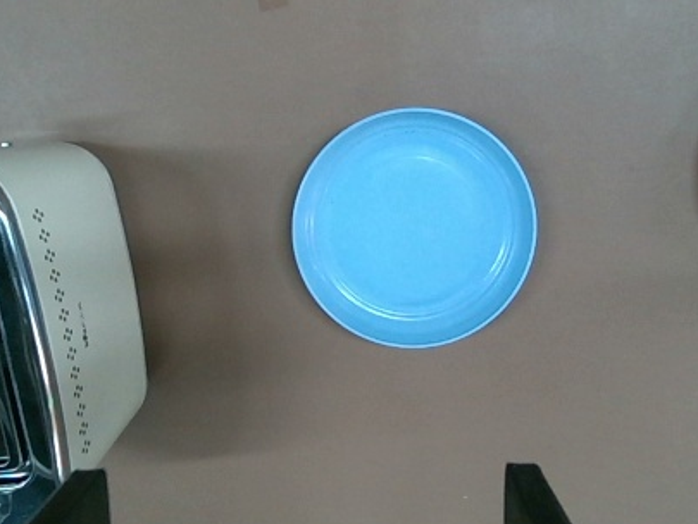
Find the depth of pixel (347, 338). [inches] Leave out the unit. 23.2
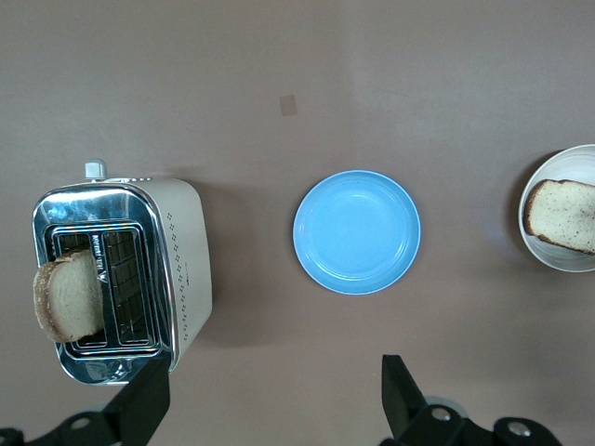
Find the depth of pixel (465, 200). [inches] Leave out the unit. 22.7
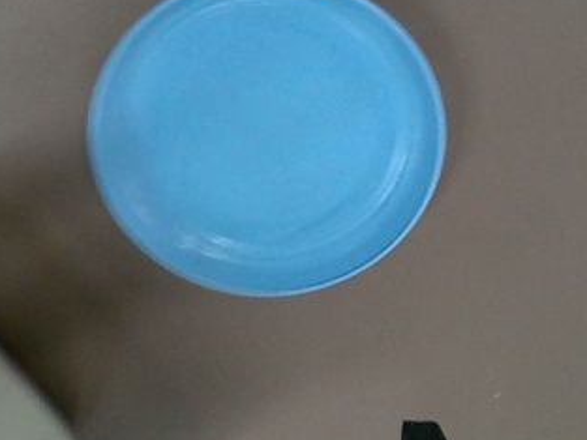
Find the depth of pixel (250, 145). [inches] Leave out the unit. 16.8
